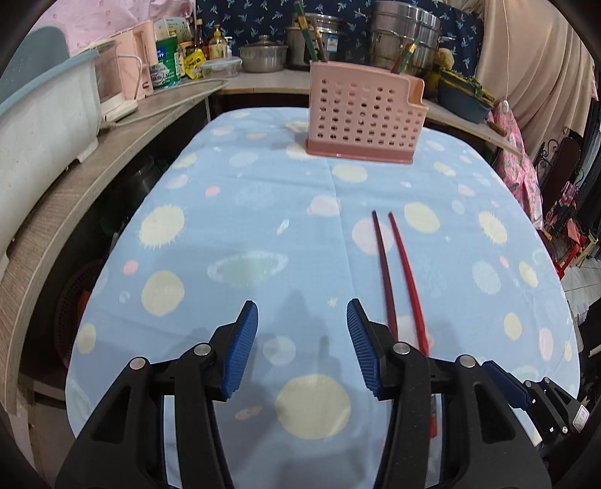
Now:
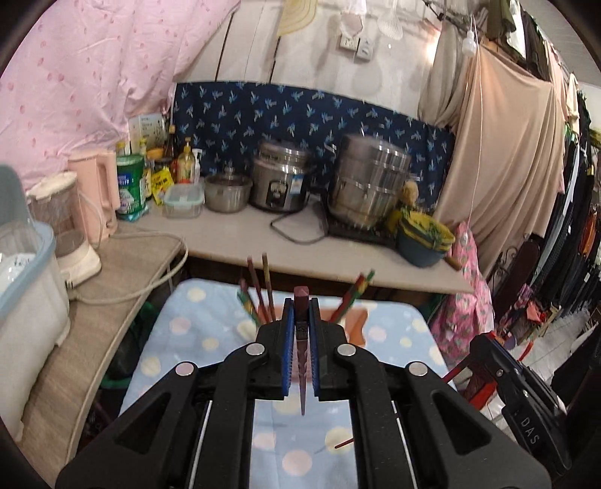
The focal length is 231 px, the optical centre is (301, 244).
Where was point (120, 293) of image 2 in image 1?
[157, 111]
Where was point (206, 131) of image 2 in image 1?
[233, 21]
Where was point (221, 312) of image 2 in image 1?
[267, 119]
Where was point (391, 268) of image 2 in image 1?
[437, 111]
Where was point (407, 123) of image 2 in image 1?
[433, 4]
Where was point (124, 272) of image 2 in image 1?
[162, 103]
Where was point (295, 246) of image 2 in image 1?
hidden
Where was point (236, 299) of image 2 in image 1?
[282, 112]
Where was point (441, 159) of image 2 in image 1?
[472, 39]
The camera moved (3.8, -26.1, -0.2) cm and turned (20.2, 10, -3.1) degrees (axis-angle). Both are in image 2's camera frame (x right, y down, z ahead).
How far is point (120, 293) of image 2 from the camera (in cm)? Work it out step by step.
Same point in image 1: (157, 111)
Lens distortion: too large to triangulate
Estimated depth: about 36.4 cm
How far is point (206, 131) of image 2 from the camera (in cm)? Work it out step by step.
Same point in image 1: (233, 21)
Lens distortion: too large to triangulate
Estimated depth: about 98.4 cm
